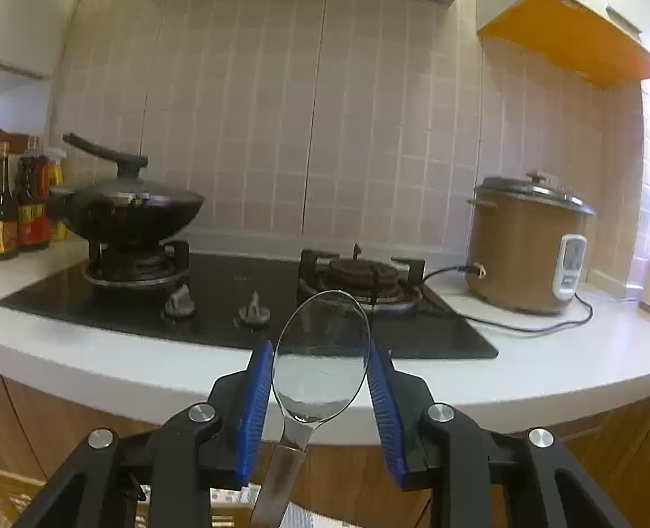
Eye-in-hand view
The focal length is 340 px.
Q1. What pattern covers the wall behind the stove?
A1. A grid of small squares

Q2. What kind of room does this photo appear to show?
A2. It shows a kitchen with a gas stove set into a counter.

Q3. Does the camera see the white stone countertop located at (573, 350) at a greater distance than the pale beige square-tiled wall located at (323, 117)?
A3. no

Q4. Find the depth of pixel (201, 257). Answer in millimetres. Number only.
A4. 713

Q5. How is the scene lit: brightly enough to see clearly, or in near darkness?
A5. The scene is lit brightly enough to see everything clearly.

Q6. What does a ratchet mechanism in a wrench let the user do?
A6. It lets the user keep turning a fastener in one direction by swinging the handle back and forth without lifting the tool off.

